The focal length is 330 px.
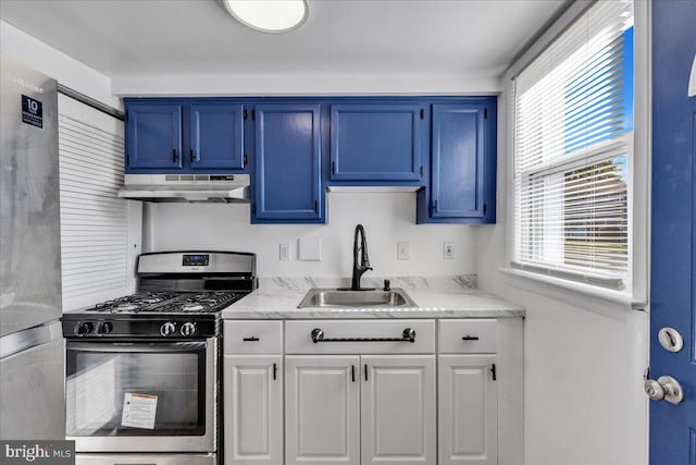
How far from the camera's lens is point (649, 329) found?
0.94 meters

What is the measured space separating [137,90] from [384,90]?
1.50 meters

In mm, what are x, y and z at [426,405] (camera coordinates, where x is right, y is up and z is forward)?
(397, -871, 1665)

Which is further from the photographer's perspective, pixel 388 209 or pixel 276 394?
pixel 388 209

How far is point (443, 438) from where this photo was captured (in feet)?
5.47

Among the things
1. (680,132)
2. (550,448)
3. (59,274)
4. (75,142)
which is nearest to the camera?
(680,132)

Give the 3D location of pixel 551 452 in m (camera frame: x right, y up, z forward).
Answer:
(0.91, -0.98, 1.47)

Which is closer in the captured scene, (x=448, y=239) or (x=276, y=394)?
(x=276, y=394)

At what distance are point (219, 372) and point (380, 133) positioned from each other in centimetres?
161

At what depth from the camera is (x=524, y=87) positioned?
1.74m

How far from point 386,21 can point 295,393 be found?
1813 millimetres

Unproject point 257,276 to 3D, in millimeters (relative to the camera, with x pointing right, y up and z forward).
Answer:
(-642, -308, 2336)

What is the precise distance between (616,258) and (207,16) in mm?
1858

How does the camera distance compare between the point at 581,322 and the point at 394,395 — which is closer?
the point at 581,322

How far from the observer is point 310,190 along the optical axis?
2057mm

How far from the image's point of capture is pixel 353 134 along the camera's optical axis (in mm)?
2037

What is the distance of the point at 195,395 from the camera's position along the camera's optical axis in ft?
5.36

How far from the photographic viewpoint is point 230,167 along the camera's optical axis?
2049 mm

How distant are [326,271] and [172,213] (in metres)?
1.17

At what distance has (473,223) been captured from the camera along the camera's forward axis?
6.76ft

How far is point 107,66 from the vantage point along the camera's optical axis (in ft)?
6.21

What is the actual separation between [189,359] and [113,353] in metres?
0.37

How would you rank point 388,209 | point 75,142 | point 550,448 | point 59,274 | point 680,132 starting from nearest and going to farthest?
point 680,132
point 59,274
point 550,448
point 75,142
point 388,209
